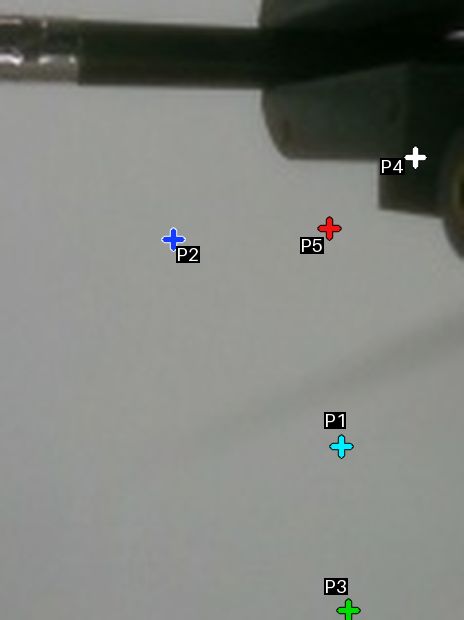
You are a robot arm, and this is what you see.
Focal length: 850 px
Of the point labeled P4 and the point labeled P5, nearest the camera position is the point labeled P4.
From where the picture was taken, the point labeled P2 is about 0.27 m away.
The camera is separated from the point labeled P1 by 0.24 m.
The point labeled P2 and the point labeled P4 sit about 0.20 m from each other.
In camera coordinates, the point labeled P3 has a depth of 0.24 m.
